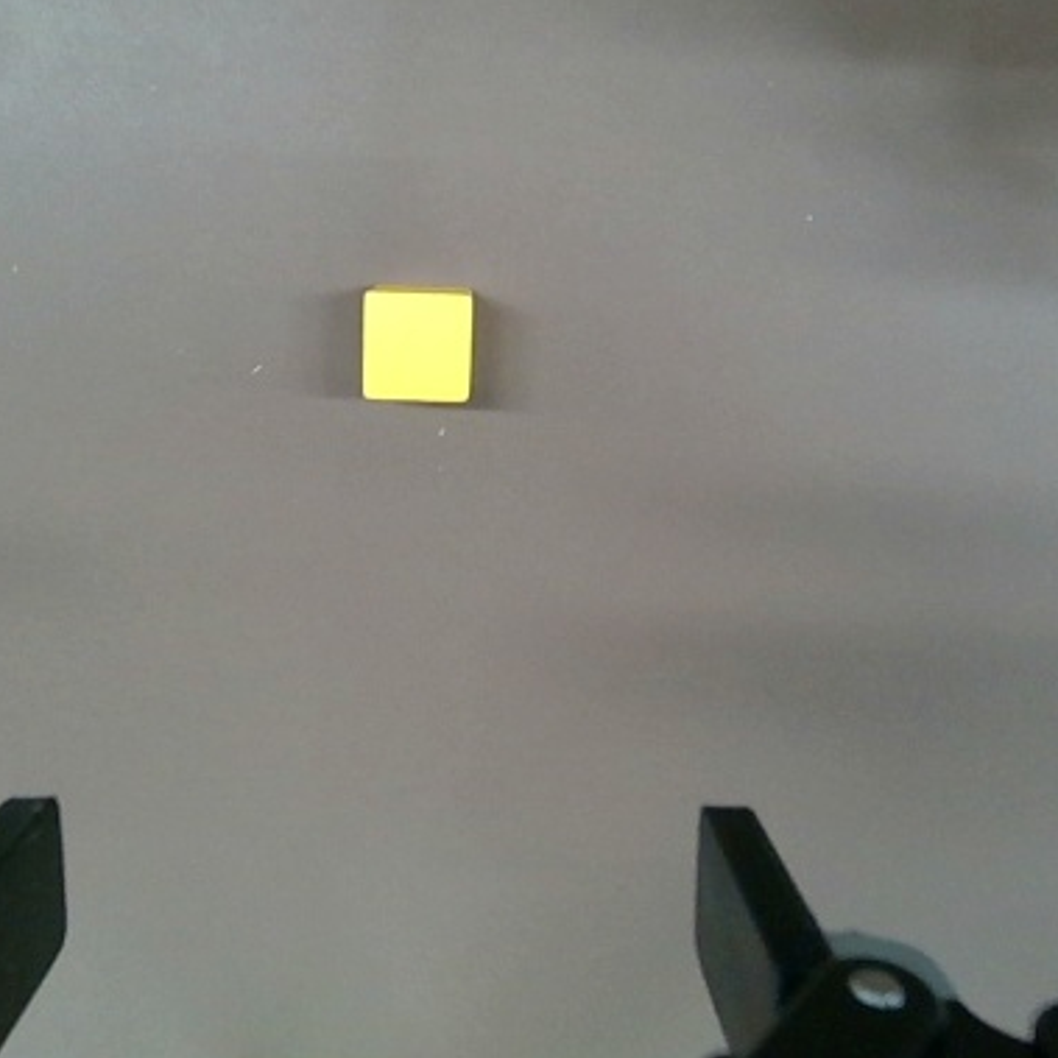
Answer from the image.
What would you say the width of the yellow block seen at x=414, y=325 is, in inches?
2.0 in
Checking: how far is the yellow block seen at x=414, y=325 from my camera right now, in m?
0.495 m
